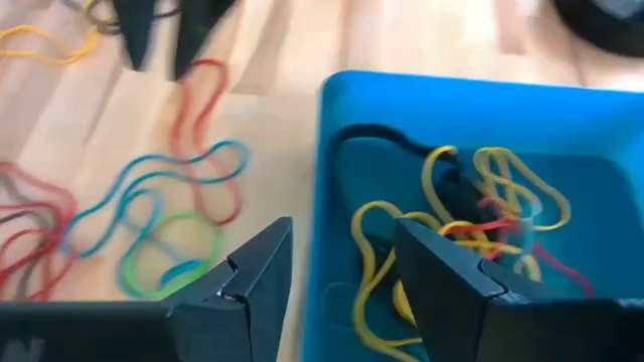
1. What's the left-right separation from the fingertips to the teal-blue bin at (571, 129)? A rough figure will do.
17 centimeters to the right
2. Tell me the along-axis distance from the gripper's tips to the teal-blue bin at (571, 129). A rough figure will do.
14 centimeters
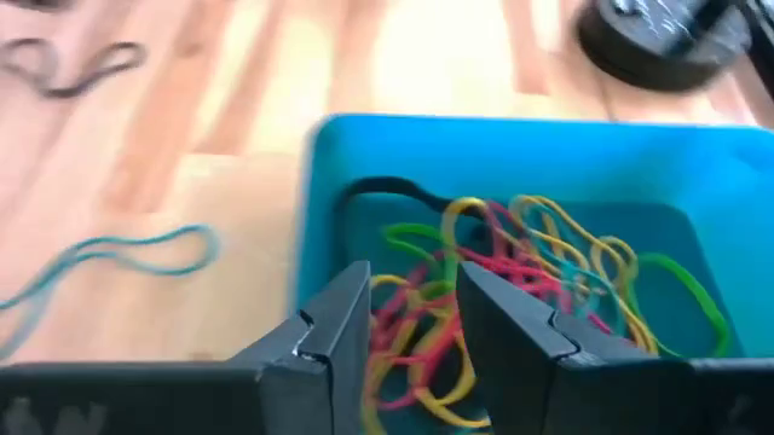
3. What's the left-right separation from the fingertips to the teal-blue bin at (665, 186)? A rough figure will do.
17 centimeters to the right
4. Tell me the along-axis distance from the gripper's tips to the teal-blue bin at (665, 186). A rough figure will do.
14 centimeters
